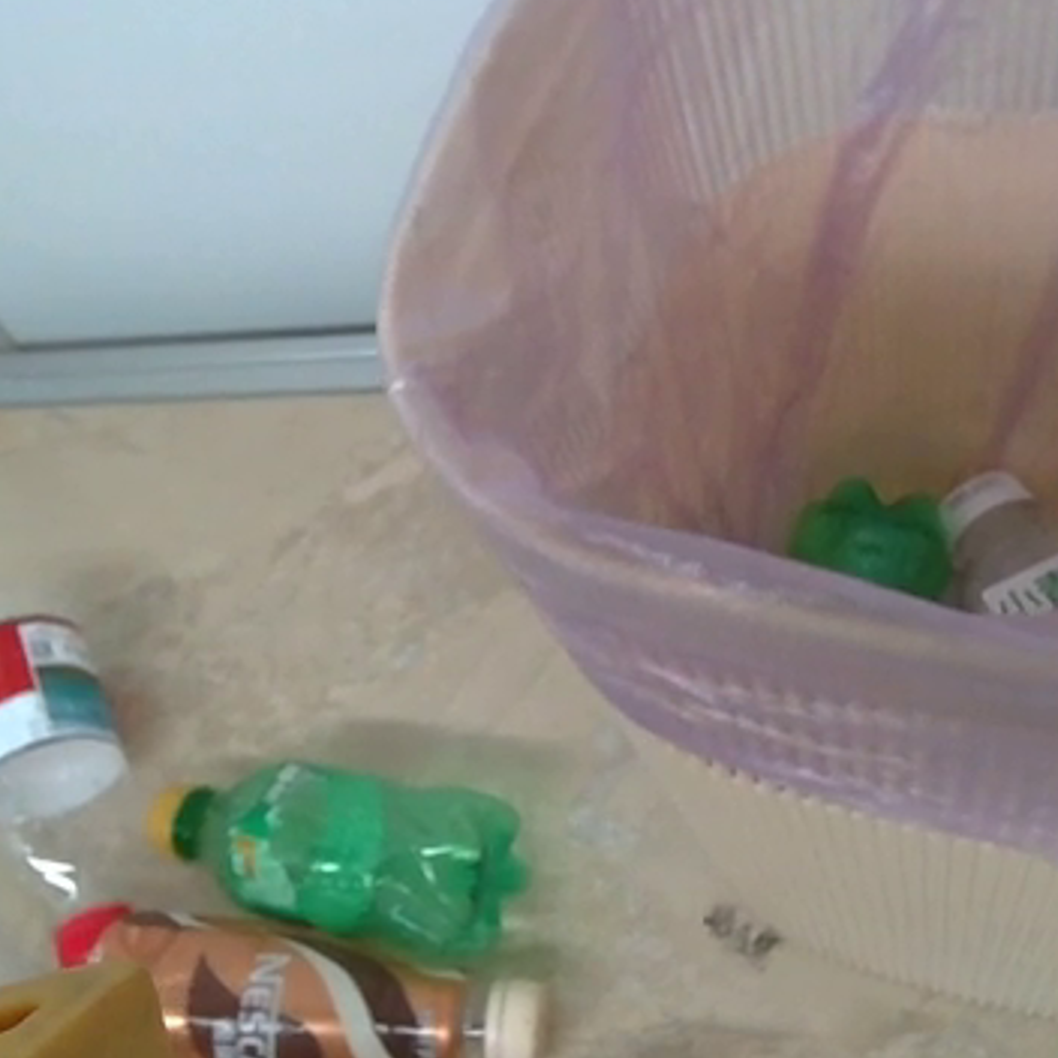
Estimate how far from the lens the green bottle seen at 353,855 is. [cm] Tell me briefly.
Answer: The green bottle seen at 353,855 sits 43.0 centimetres from the camera.
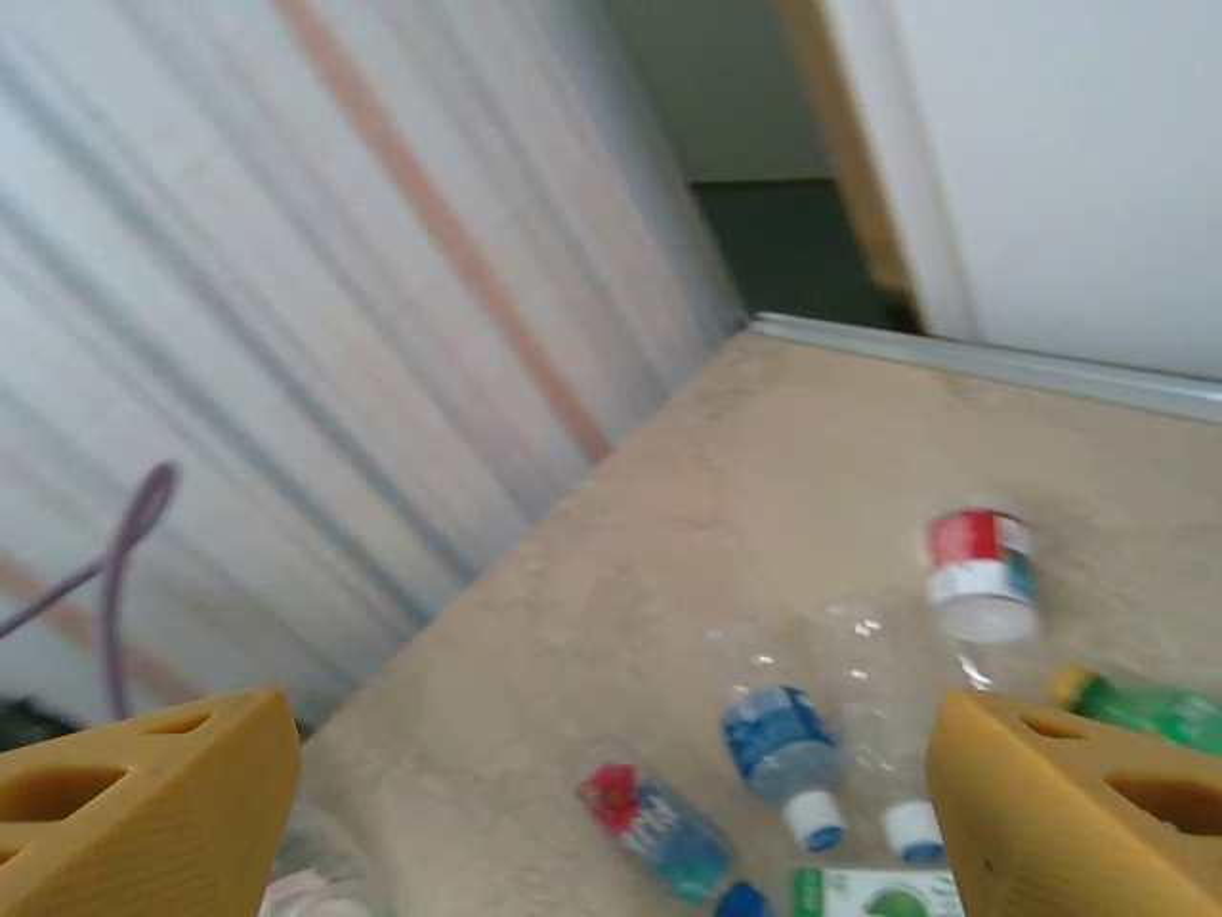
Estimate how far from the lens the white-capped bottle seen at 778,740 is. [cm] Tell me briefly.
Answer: The white-capped bottle seen at 778,740 sits 45.8 centimetres from the camera.
